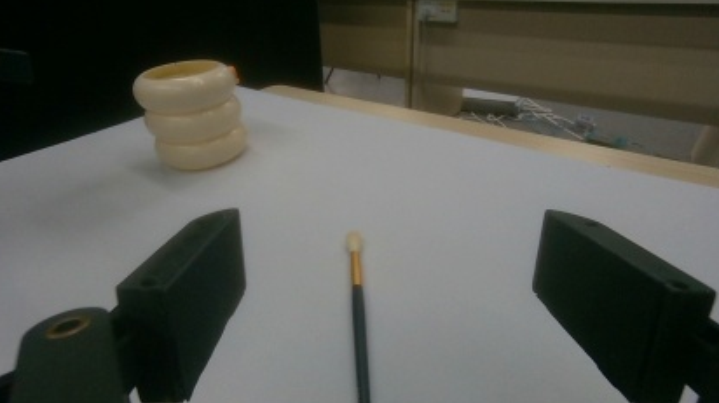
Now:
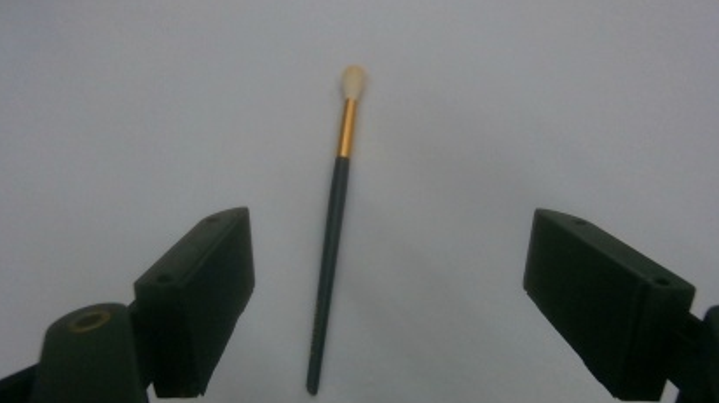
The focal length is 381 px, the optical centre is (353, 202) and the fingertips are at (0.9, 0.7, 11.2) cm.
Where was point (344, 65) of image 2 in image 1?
[346, 232]
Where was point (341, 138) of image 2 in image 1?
[352, 274]
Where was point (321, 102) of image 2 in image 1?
[333, 258]
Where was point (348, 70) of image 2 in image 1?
[348, 235]
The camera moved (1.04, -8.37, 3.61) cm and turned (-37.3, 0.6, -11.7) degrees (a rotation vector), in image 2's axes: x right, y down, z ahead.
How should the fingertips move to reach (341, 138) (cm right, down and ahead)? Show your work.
In image 1: (352, 274)
Lens distortion: small
Without the rotation = (352, 274) rotated by (37.3, -0.6, 11.7) degrees = (359, 11)
Disparity in y = 11 - 138 = -127 px
Pixels from centre = 11 - 202 = -191 px
Depth = (focal length * move down - pixels from centre * move ahead) / disparity = (381 * (-8.37) - (-191) * 3.61) / (-127) = (-3188.97 - (-689.51)) / (-127) = -2499.46 / (-127) = 19.7 cm
Right of the camera = (x - centre x) * depth / focal length = (341 - 353) * 19.7 / 381 = -0.6 cm
Down from the camera = (y - centre y) * depth / focal length = (138 - 202) * 19.7 / 381 = -3.3 cm
Offset = (right, down, depth) - fingertips = (-0.6, -3.3, 19.7) - (0.9, 0.7, 11.2) = (-1.5, -4.0, 8.5) cm
If I closed now, would that point be between the fingertips? no
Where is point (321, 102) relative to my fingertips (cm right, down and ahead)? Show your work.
In image 1: (333, 258)
Lens distortion: small
Without the rotation = (333, 258) rotated by (37.3, -0.6, 11.7) degrees = (342, -14)
Disparity in y = -14 - 102 = -116 px
Pixels from centre = -14 - 202 = -216 px
Depth = (focal length * move down - pixels from centre * move ahead) / disparity = (381 * (-8.37) - (-216) * 3.61) / (-116) = (-3188.97 - (-779.76)) / (-116) = -2409.21 / (-116) = 20.8 cm
Right of the camera = (x - centre x) * depth / focal length = (321 - 353) * 20.8 / 381 = -1.7 cm
Down from the camera = (y - centre y) * depth / focal length = (102 - 202) * 20.8 / 381 = -5.5 cm
Offset = (right, down, depth) - fingertips = (-1.7, -5.5, 20.8) - (0.9, 0.7, 11.2) = (-2.6, -6.2, 9.6) cm
If I closed now, would that point be between the fingertips? no
